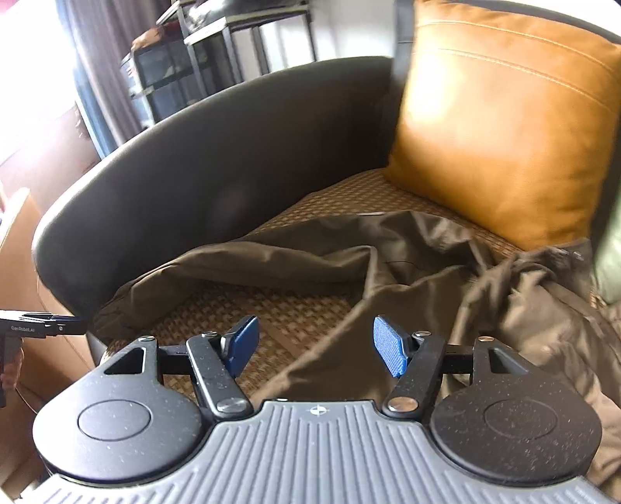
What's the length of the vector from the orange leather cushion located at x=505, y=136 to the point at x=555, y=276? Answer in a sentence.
From the orange leather cushion located at x=505, y=136 to the point at x=555, y=276 it is 0.239 meters.

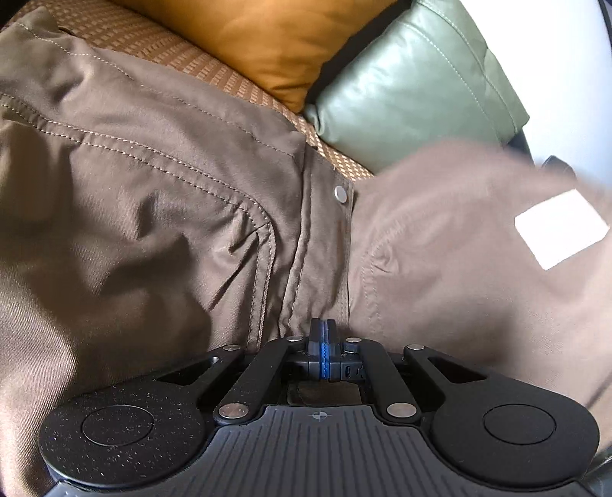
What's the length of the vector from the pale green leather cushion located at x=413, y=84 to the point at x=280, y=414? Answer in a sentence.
From the pale green leather cushion located at x=413, y=84 to the point at x=280, y=414 it is 0.510 meters.

